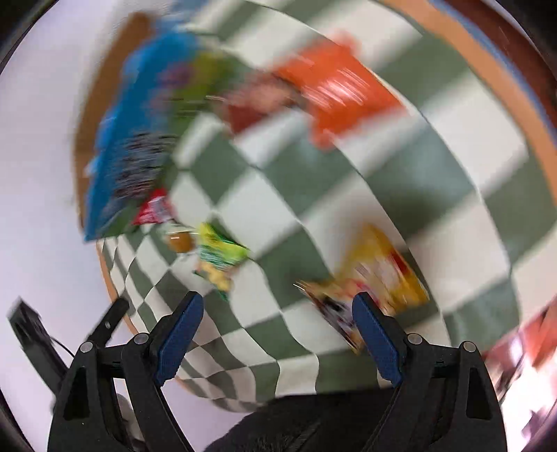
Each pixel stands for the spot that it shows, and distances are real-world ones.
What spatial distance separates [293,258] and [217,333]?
8.40 inches

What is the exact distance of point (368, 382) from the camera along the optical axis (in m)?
0.181

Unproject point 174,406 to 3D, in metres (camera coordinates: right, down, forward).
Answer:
(-0.309, 0.513, 0.436)

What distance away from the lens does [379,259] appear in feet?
0.546

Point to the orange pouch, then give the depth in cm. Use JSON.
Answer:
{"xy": [338, 90], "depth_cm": 15.1}

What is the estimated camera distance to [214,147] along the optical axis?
0.238 metres

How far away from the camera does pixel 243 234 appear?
0.254 metres

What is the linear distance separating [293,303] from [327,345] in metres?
0.067

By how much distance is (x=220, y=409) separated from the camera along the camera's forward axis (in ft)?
1.344

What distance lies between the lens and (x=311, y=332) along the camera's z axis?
0.235 meters

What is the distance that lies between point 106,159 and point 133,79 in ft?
0.323

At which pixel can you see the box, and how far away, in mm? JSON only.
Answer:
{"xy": [139, 114], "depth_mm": 161}

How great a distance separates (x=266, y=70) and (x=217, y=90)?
63 mm

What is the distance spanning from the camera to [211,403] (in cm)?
42.4

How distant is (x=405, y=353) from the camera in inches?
2.45

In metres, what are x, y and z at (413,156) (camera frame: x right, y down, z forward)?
(0.115, -0.067, 0.145)

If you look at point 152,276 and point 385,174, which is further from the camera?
point 152,276

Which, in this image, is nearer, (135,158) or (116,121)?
(116,121)

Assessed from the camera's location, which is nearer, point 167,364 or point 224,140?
point 167,364

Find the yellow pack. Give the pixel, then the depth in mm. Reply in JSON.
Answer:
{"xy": [383, 271], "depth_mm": 165}
